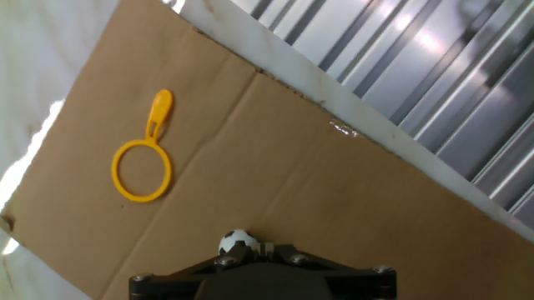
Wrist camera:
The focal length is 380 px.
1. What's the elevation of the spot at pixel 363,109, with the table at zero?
Roughly 0 millimetres
